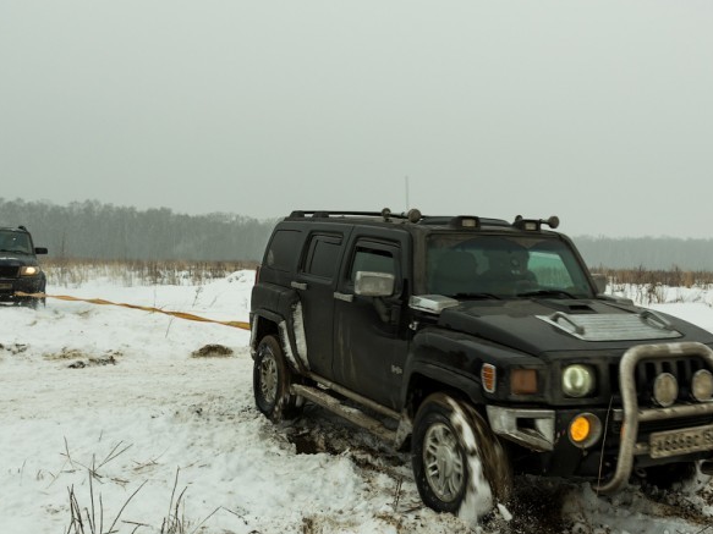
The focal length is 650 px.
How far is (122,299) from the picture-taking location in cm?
1961

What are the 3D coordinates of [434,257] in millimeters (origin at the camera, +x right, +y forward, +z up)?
(595, 4919, 73)

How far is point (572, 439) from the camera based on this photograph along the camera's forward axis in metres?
3.66

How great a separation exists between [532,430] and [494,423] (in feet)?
0.72

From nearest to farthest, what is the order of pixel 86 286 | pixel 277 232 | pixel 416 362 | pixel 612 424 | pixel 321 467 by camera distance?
1. pixel 612 424
2. pixel 416 362
3. pixel 321 467
4. pixel 277 232
5. pixel 86 286

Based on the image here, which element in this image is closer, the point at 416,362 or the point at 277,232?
the point at 416,362

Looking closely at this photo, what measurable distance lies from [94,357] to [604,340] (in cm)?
916

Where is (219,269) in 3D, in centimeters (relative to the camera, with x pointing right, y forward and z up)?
(-730, 3529, -14)

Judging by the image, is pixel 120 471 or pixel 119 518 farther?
pixel 120 471

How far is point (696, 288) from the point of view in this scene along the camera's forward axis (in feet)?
88.7

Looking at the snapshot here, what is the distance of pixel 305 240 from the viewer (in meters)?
6.51

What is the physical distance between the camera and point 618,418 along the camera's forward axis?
12.0 ft

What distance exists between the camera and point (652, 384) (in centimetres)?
376

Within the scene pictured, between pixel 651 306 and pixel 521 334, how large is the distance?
60.0 feet

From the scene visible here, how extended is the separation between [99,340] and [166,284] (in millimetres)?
14475

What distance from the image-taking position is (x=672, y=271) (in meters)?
32.2

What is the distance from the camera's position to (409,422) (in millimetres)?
4568

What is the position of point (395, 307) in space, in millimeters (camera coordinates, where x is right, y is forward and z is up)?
(293, 4823, -300)

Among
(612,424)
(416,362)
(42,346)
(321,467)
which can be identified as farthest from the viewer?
(42,346)

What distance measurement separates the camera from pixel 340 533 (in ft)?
13.1

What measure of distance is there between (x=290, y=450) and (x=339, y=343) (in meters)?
1.09

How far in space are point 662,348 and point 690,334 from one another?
61cm

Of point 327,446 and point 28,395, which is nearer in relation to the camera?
point 327,446
